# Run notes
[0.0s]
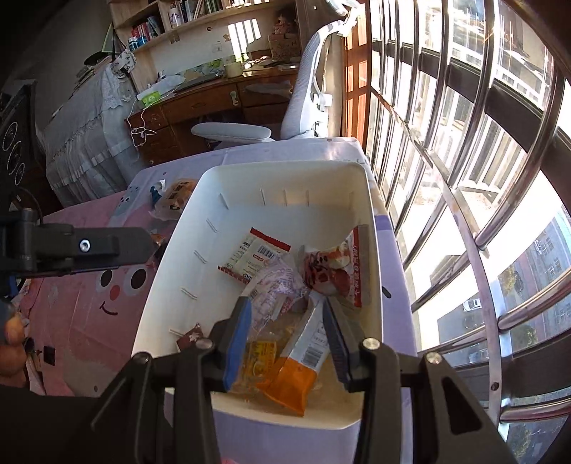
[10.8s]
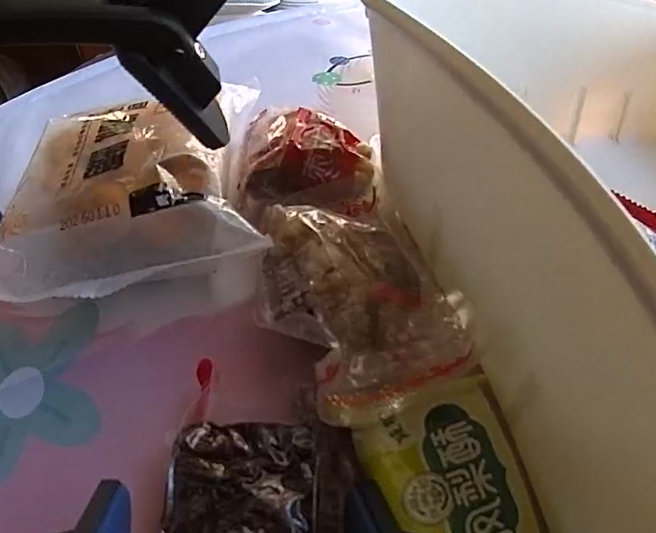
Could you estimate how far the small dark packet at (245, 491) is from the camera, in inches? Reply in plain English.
It's about 4.4 inches away.
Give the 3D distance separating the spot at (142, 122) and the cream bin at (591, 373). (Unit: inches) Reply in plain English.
6.6 inches or so.
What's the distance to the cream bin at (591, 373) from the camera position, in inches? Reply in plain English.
About 3.4 inches from the camera.
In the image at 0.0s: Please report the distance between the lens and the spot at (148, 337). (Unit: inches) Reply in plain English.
Close to 7.8 inches.
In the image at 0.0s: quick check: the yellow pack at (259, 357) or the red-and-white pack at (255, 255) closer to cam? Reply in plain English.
the yellow pack
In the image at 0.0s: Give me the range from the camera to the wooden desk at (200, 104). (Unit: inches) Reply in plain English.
Approximately 38.3 inches.
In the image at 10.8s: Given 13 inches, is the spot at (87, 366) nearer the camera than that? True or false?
True.
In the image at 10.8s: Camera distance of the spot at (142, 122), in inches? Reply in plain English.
It's roughly 6.7 inches from the lens.
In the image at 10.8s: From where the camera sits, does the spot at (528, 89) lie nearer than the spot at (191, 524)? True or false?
False.
